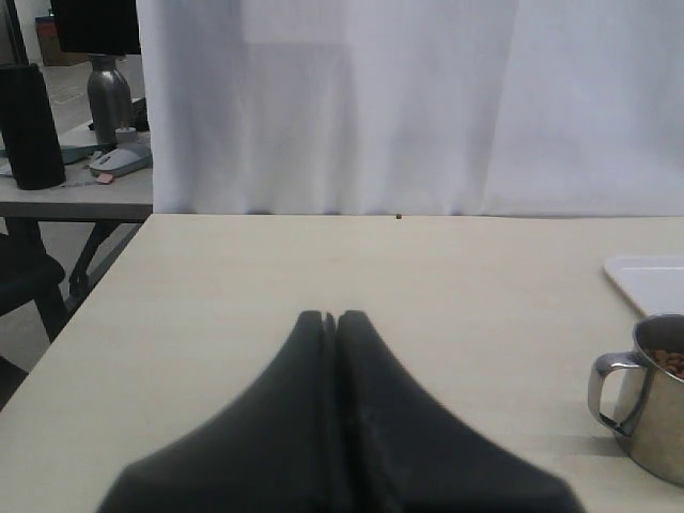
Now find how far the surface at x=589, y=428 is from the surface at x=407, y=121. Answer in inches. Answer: 15.4
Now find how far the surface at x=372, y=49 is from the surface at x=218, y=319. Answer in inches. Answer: 13.5
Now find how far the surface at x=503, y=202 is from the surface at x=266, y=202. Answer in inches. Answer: 12.2
